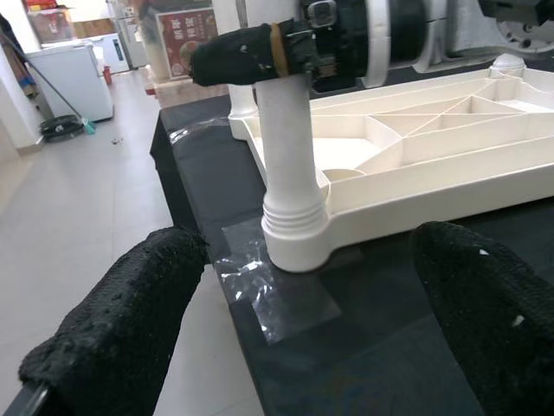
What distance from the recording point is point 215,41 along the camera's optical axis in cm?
19.4

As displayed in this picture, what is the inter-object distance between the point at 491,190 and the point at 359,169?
0.353 feet

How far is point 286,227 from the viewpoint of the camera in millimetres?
262

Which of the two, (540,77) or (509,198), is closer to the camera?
(509,198)

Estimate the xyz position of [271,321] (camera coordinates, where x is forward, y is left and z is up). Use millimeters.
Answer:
(237, 7, -75)

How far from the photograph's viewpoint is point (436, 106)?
469 mm

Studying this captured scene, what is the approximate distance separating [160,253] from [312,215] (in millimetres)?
186

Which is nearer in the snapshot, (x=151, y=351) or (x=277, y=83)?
(x=151, y=351)

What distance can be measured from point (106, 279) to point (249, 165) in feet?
1.27

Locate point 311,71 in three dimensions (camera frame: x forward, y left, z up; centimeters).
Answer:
(20.9, -1.7, 8.0)

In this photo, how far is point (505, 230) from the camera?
0.28 meters

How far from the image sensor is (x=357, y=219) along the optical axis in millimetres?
276

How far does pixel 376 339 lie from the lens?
217 millimetres

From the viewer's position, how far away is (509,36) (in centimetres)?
19.5

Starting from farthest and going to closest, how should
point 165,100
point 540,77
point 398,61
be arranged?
point 165,100
point 540,77
point 398,61

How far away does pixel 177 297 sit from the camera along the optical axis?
83mm

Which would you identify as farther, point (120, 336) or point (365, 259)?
point (365, 259)

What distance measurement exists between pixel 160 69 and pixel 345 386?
109.4 cm

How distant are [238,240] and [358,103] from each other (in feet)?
0.95

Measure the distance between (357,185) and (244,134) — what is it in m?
0.26

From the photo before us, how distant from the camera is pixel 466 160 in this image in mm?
298

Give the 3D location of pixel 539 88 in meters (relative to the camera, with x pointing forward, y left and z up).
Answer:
(0.486, -0.351, 0.162)

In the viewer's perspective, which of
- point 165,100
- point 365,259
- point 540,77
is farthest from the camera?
point 165,100
